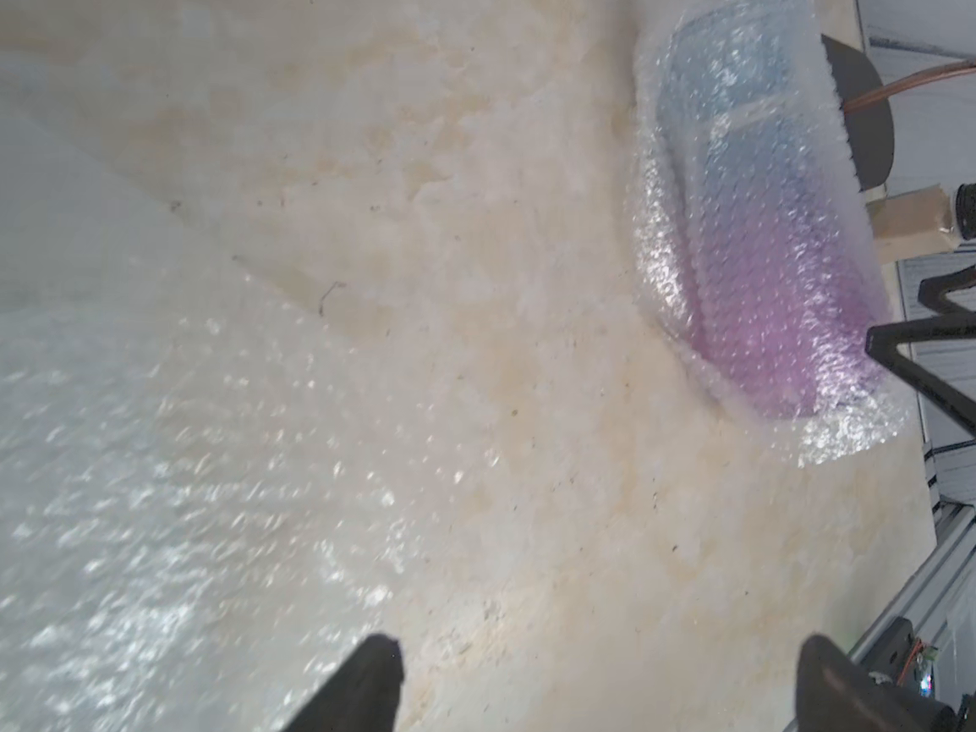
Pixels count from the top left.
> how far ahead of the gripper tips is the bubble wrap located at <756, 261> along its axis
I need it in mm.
227
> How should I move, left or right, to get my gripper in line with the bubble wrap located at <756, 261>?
right
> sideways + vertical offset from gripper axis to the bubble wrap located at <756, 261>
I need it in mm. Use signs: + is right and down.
(103, 30)
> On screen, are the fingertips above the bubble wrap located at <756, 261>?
no
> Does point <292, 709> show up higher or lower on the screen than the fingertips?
lower
